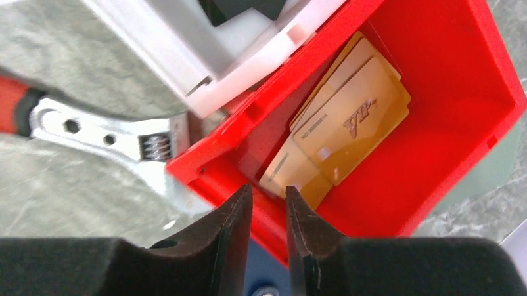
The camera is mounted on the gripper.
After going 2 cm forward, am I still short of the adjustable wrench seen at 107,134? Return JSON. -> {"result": true}
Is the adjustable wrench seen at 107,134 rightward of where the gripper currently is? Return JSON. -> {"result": false}
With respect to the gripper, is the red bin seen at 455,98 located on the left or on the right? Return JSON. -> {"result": "right"}
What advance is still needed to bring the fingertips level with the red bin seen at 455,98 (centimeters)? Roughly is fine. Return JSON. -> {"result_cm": 7}
